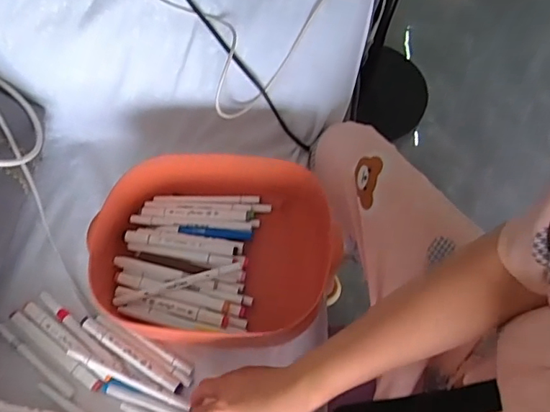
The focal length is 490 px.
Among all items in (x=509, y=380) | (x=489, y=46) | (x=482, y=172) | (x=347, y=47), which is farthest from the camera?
(x=489, y=46)

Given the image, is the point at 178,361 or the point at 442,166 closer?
the point at 178,361

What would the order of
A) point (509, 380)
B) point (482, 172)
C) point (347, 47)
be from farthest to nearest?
1. point (482, 172)
2. point (347, 47)
3. point (509, 380)

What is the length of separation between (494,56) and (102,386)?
142.9cm

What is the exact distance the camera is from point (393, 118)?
121.6 centimetres

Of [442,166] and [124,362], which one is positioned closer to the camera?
[124,362]

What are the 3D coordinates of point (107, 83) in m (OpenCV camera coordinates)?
(-0.232, -0.170, 0.677)

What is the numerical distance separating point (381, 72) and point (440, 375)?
33.37 inches

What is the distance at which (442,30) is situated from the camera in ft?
4.784

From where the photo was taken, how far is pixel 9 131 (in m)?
0.632

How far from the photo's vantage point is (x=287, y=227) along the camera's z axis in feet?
2.031

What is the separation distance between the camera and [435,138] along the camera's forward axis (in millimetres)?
1184

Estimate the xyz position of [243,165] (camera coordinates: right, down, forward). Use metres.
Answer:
(-0.040, -0.051, 0.616)

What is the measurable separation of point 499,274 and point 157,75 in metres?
0.490

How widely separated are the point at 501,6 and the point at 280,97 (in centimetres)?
122.1

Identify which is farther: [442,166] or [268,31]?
[442,166]

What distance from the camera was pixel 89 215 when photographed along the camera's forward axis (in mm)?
694

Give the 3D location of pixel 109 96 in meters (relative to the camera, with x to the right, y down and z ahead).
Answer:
(-0.234, -0.155, 0.688)

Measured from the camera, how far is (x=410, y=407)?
0.511m

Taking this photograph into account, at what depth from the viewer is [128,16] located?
63.3cm

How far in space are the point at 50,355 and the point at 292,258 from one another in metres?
0.316

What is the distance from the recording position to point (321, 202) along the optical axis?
1.981 feet

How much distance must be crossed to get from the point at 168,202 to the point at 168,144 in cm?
10.4
